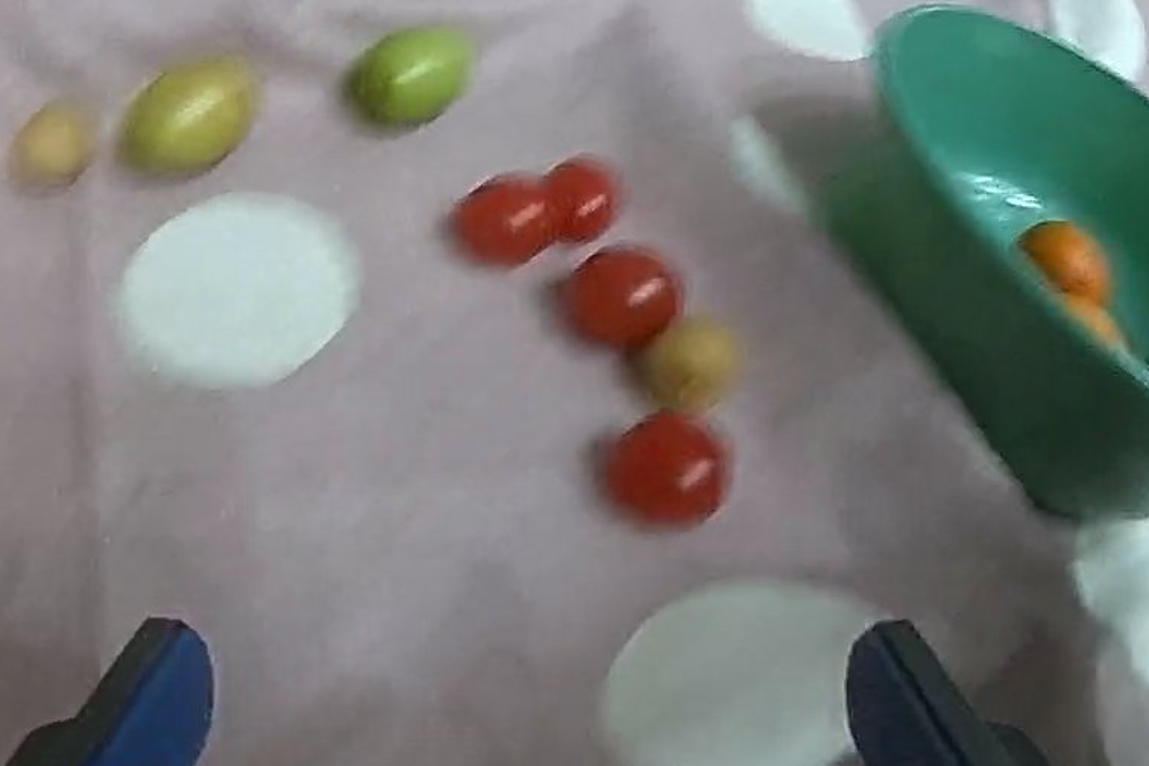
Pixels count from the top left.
<question>Does the red tomato at pixel (668, 470) fit in 49 mm of space side to side? Return a boolean.</question>
<answer>true</answer>
<question>depth from camera for the green bowl</question>
<answer>356 mm</answer>
<question>I'm trying to figure out if the orange at pixel (1064, 252) or the red tomato at pixel (668, 470) is closer to the camera. Which?</question>
<answer>the red tomato</answer>
<question>The orange at pixel (1064, 252) is how far from the green bowl at pixel (1005, 129)?</question>
<answer>82 mm</answer>
